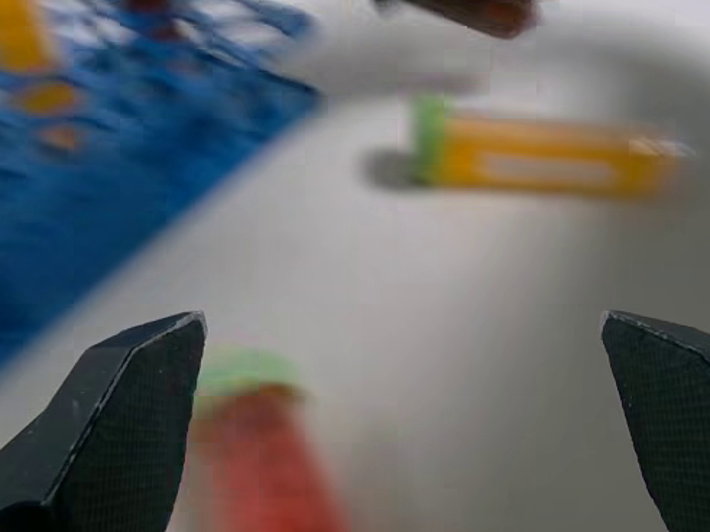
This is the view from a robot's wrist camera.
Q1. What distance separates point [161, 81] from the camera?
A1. Roughly 9.4 inches

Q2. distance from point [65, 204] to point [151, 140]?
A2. Roughly 1.7 inches

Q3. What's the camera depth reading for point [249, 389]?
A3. Roughly 6.0 inches

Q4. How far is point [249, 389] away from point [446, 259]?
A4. Roughly 4.0 inches

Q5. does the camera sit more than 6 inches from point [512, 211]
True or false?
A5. True

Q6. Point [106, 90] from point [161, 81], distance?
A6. Roughly 0.9 inches

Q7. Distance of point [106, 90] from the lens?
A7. Roughly 9.2 inches

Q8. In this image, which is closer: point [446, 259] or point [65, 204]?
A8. Point [65, 204]

